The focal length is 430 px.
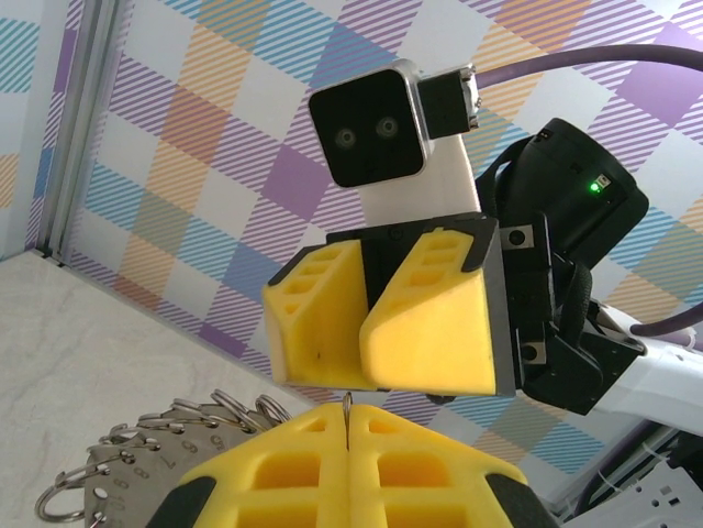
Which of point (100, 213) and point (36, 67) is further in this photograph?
point (100, 213)

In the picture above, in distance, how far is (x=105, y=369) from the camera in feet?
1.903

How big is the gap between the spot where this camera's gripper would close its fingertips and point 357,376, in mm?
54

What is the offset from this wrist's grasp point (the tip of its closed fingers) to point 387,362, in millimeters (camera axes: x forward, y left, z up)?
(9, -9, 12)

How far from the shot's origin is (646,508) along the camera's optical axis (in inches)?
15.34

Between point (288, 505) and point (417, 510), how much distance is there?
18 mm

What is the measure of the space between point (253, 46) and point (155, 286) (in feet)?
1.424

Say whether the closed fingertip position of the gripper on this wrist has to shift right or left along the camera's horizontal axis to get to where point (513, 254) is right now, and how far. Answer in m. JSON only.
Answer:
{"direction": "right", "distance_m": 0.067}

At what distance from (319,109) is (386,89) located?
0.095ft

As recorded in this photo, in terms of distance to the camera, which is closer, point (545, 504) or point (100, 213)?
point (100, 213)

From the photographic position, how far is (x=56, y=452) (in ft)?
1.526

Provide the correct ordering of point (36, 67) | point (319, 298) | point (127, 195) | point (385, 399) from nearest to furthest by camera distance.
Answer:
1. point (319, 298)
2. point (36, 67)
3. point (127, 195)
4. point (385, 399)

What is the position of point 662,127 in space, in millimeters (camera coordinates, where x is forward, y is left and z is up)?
(539, -402, 175)

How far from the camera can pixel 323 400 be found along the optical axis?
73.8 cm

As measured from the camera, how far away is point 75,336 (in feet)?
1.961

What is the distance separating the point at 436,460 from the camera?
7.0 centimetres

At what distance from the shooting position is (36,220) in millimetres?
699

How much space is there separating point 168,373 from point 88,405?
116 mm

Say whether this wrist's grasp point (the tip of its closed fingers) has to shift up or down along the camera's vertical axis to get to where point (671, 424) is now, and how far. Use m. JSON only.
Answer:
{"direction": "down", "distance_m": 0.070}

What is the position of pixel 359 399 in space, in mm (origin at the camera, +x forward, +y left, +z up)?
(775, -26, -241)

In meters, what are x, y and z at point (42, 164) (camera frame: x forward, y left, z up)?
(0.648, 0.460, 0.153)

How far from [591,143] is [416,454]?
0.194 m

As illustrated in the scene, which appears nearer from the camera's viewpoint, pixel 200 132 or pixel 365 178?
pixel 365 178

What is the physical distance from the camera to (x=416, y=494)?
59 millimetres

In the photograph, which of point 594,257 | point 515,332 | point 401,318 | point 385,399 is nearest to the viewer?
point 401,318

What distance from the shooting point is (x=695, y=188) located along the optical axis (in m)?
0.560

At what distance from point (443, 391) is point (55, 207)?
2.571 feet
